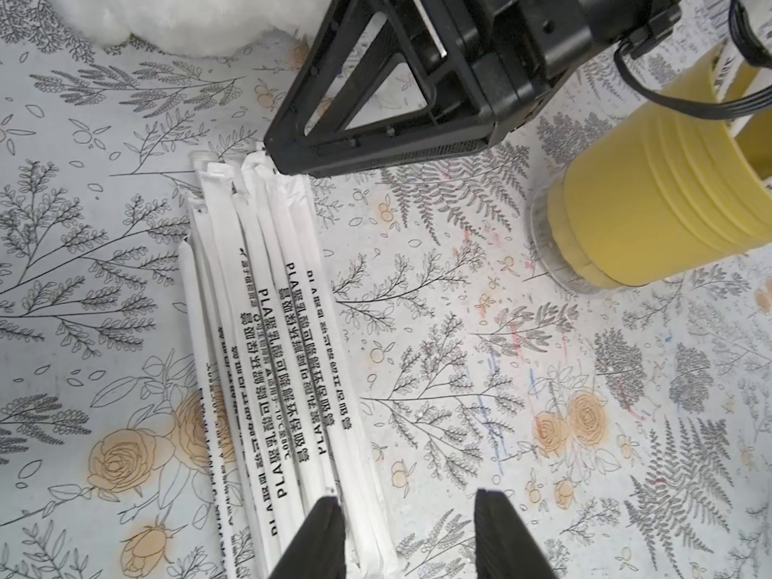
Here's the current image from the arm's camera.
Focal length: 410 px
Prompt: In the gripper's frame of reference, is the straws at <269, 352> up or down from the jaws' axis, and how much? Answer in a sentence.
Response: It's 4.9 centimetres down.

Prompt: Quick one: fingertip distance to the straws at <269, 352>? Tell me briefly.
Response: roughly 15.2 centimetres

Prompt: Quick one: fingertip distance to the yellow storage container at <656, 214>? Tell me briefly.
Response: roughly 23.1 centimetres

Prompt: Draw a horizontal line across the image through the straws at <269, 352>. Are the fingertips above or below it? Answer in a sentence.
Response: The fingertips appear below the straws at <269, 352> in the image.

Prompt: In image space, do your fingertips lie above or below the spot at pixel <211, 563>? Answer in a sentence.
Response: In the 2D image, the fingertips are above the spot at pixel <211, 563>.

